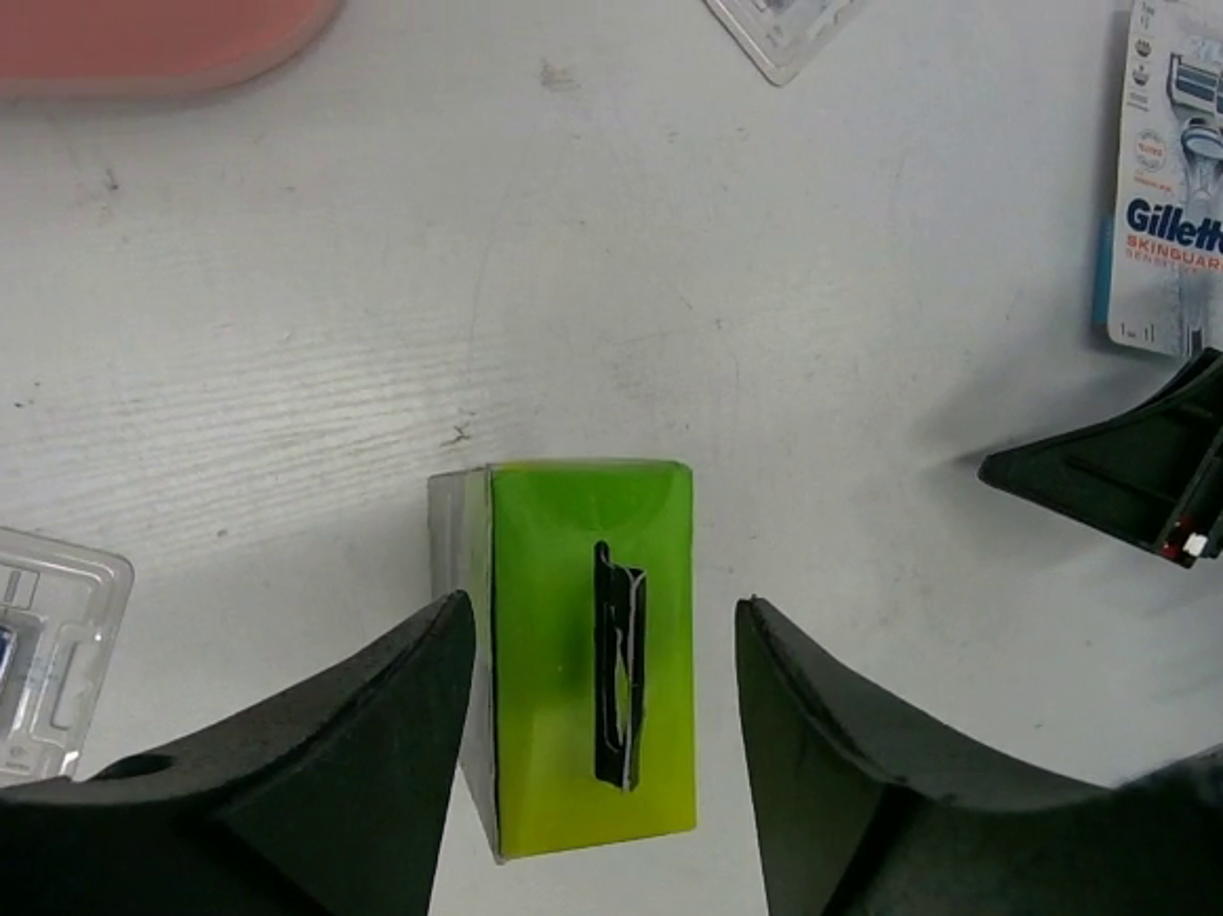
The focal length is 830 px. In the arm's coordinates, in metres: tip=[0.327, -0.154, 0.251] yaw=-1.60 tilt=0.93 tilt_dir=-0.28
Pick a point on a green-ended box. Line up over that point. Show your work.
Green-ended box: at (567, 552)
Where the gripper would land: (557, 588)
Error right in the picture: about 0.003 m
Error up in the picture: about 0.008 m
Picture right, in the arm's axes = (cos(yaw), sin(yaw)) = (cos(-1.60), sin(-1.60)) = (-0.029, -1.000)
Picture up, in the arm's axes = (-sin(yaw), cos(yaw)) = (1.000, -0.029)
Move = error right * picture right + error up * picture up = 0.003 * (-0.029, -1.000) + 0.008 * (1.000, -0.029) = (0.008, -0.003) m
Goal = tip + move = (0.327, -0.154) + (0.008, -0.003) = (0.335, -0.157) m
Length of the move = sqrt(0.008^2 + (-0.003)^2) = 0.009 m
Lined up already (within 0.02 m)? 0.009 < 0.02, so yes
